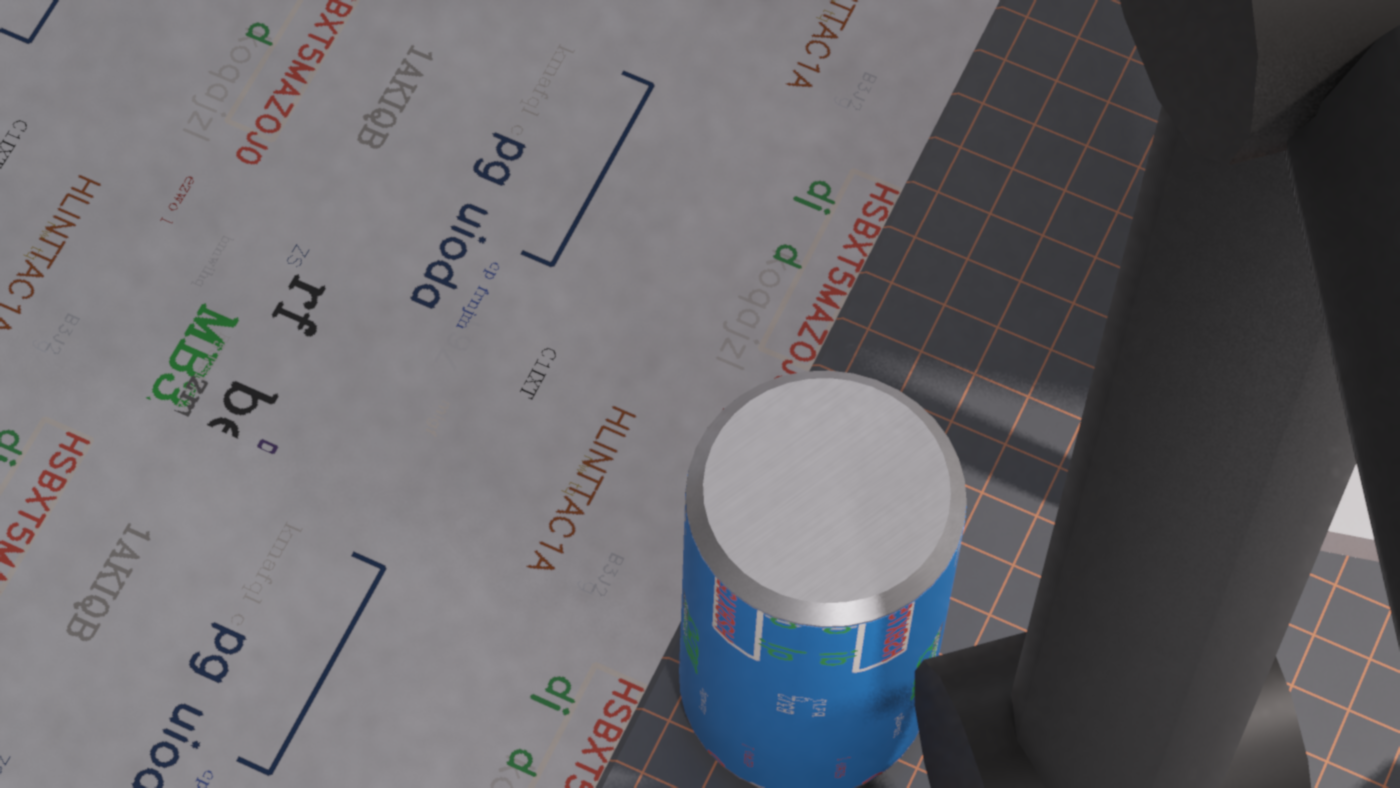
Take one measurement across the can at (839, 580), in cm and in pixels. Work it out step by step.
Actual size ≈ 6.5 cm
Edge pixels: (682, 575), (952, 584)
Size in pixels = √((952 − 682)² + (584 − 575)²) = 270 px
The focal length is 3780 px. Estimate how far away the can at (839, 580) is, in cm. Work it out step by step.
Depth = focal length × actual size / size in pixels = 3780 × 6.5 / 270 = 91.0 cm
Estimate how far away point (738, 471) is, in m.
0.885
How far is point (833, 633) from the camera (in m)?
0.876
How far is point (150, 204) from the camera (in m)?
1.833
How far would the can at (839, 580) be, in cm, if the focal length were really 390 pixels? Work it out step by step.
Depth = focal length × actual size / size in pixels = 390 × 6.5 / 270 = 9.4 cm
